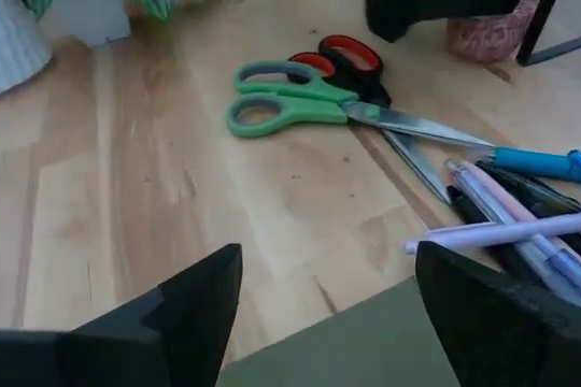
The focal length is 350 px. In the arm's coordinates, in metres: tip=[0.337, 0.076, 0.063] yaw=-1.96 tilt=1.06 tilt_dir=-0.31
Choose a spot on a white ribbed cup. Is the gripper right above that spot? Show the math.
White ribbed cup: pixel (0, 52)
Spot straight below the gripper: (335, 310)
Error right in the image ≈ -0.282 m
Error up in the image ≈ 0.241 m
Image right, in the arm's axes = (cos(yaw), sin(yaw)) = (cos(-1.96), sin(-1.96)) = (-0.379, -0.925)
Image up, in the arm's axes = (-sin(yaw), cos(yaw)) = (0.925, -0.379)
Move = error right × image right + error up × image up = -0.282 × (-0.379, -0.925) + 0.241 × (0.925, -0.379) = (0.330, 0.170) m
New position = tip + move = (0.337, 0.076) + (0.330, 0.170) = (0.667, 0.246) m
Length of the move = √(0.330² + 0.170²) = 0.371 m
Lined up (within 0.02 m)? 0.371 ≥ 0.02, so no
